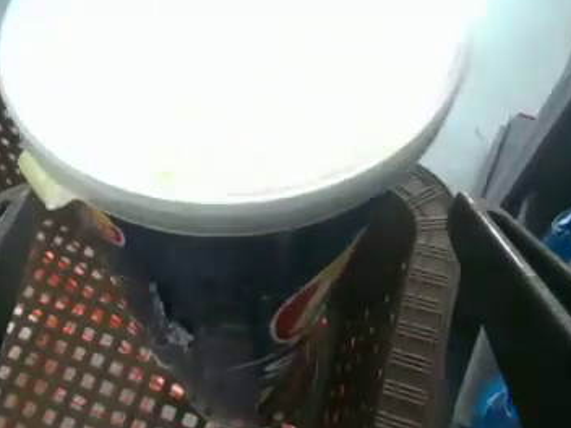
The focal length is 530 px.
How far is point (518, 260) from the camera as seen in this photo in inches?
4.33

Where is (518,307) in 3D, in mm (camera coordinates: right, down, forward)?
(44, 18, 108)

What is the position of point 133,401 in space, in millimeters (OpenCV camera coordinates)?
(-76, 95, 256)

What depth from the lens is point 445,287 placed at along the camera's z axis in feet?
0.677

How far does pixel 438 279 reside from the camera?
20.9 cm

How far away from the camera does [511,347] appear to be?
0.110 metres

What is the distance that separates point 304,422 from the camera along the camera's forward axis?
255 mm

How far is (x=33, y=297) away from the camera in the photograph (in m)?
0.280

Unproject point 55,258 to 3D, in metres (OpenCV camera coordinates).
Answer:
(-0.133, 0.026, 0.291)

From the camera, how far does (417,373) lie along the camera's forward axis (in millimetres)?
190

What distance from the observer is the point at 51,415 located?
252 millimetres

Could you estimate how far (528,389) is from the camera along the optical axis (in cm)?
10.5
